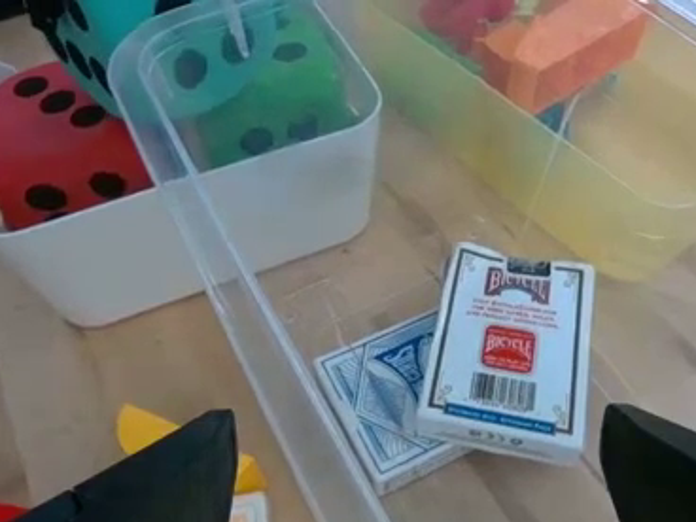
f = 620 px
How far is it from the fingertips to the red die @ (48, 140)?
25.7 centimeters

